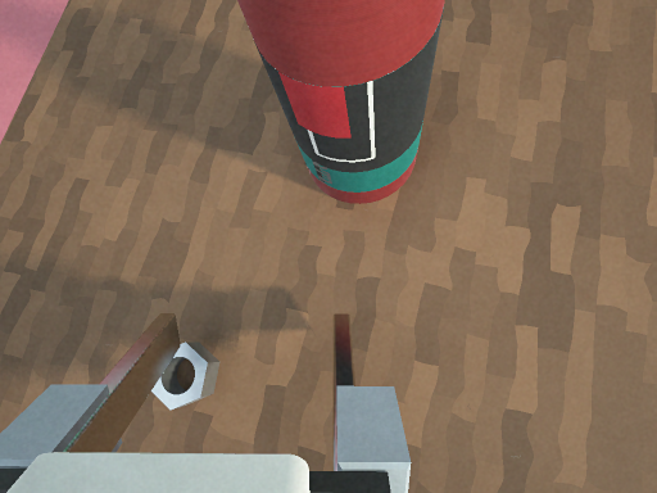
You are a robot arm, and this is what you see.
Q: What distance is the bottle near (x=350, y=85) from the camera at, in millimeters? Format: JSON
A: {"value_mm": 104}
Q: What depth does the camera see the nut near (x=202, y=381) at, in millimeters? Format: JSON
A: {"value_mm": 164}
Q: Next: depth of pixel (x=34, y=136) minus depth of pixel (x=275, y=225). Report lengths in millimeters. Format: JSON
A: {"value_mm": 39}
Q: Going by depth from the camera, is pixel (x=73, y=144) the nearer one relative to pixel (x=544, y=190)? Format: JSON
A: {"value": false}
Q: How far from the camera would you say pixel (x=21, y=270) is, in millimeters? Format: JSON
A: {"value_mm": 209}
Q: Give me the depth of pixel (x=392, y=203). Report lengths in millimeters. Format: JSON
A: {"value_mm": 188}
